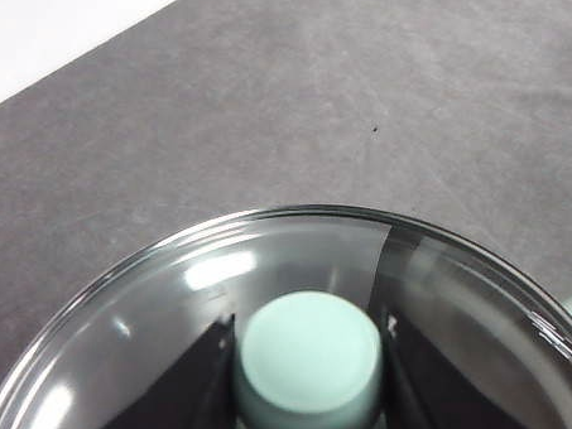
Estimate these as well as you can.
quick q: the spot at pixel (464, 404) under 20 centimetres from the cam?

yes

Depth of the spot at pixel (371, 261) from the viewer? Don't use digits.

nineteen centimetres

Verify: the spot at pixel (316, 131) has smaller depth from the camera than the spot at pixel (85, 244).

no

how far away is the spot at pixel (316, 131) from the spot at pixel (234, 1)
Don't use digits.

twenty-four centimetres

Compared with the spot at pixel (214, 115), is the spot at pixel (234, 1) closer to the camera?

no

how far away is the spot at pixel (371, 101) from the camera in this shot
Don't use digits.

forty-eight centimetres

